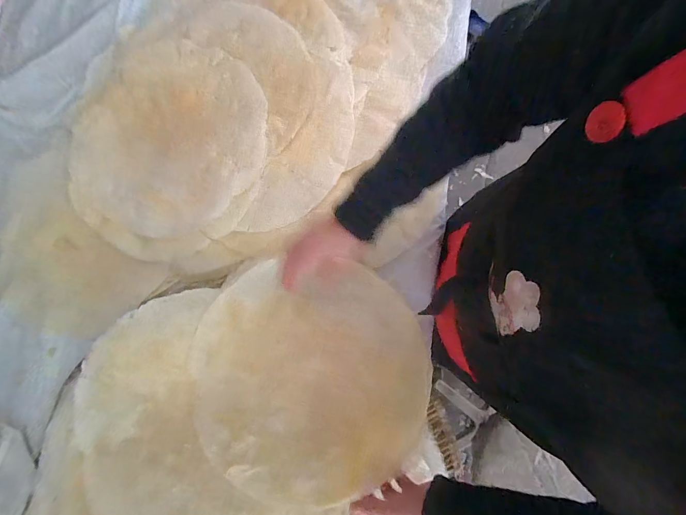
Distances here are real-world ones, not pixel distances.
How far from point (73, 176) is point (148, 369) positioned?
0.392m

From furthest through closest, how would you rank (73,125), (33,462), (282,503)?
(73,125), (33,462), (282,503)

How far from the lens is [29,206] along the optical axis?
0.628m

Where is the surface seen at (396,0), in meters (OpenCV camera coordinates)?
(0.106, -0.508, 0.654)

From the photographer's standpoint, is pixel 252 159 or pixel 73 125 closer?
pixel 252 159

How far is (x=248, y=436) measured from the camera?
502 millimetres

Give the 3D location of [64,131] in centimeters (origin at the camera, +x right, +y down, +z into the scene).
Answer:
(-54.4, -24.6, 64.6)

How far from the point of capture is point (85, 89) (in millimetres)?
662

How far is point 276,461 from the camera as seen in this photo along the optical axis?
0.493 m

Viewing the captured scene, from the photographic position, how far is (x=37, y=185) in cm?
63.1

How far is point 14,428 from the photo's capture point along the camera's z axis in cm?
57.1

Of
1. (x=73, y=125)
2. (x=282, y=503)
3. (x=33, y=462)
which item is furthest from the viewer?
(x=73, y=125)

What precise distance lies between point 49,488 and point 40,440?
0.403 ft

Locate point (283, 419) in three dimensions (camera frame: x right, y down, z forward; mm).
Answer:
(-91, 250, 509)

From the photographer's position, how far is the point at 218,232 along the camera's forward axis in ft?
1.881

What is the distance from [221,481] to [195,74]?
689mm

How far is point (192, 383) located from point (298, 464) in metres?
0.205

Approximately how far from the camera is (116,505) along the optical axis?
0.486 metres

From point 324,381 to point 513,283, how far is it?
0.368 metres

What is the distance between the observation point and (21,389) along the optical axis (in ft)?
1.863

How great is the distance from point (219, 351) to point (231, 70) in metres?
0.502

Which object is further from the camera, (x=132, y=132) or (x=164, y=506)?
(x=132, y=132)

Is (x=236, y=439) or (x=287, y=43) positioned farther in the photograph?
(x=287, y=43)
